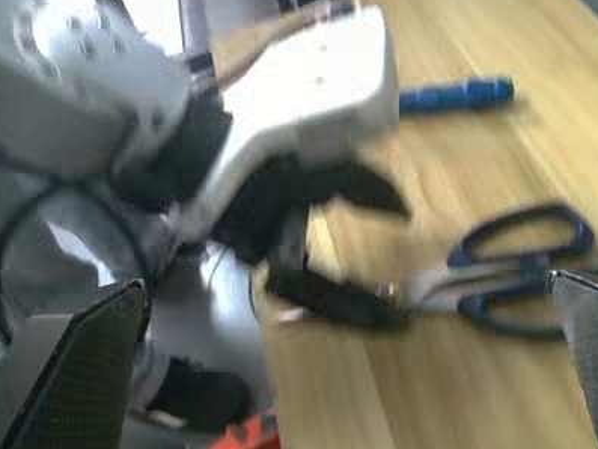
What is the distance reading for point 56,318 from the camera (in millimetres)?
81

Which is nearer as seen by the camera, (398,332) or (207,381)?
(398,332)

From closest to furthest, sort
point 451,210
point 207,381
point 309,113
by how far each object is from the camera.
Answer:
point 309,113 → point 451,210 → point 207,381

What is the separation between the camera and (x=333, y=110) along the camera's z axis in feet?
0.684

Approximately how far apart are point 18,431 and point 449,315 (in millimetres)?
277

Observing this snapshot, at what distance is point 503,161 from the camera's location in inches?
14.68

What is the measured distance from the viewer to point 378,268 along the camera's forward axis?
0.345 metres

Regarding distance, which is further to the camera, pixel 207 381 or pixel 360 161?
pixel 207 381

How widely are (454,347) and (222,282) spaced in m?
0.939

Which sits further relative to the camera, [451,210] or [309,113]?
[451,210]

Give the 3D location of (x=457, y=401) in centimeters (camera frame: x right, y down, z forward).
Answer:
(7.6, 8.6, 28.5)

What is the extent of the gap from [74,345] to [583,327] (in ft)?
0.254

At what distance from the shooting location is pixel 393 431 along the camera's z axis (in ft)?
0.929

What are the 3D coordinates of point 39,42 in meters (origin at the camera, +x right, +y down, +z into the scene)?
(-0.088, -0.061, 0.201)

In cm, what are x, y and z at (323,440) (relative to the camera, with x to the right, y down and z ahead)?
(1.2, 10.6, 28.9)

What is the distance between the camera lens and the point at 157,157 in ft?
0.757

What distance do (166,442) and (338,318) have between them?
184mm

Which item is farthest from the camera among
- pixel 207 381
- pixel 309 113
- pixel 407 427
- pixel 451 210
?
pixel 207 381

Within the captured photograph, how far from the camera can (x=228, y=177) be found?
0.228 m

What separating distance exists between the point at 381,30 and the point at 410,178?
0.562 ft

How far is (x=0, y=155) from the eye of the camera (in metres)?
0.224

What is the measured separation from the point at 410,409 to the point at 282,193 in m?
0.127

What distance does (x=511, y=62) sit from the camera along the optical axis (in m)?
0.431
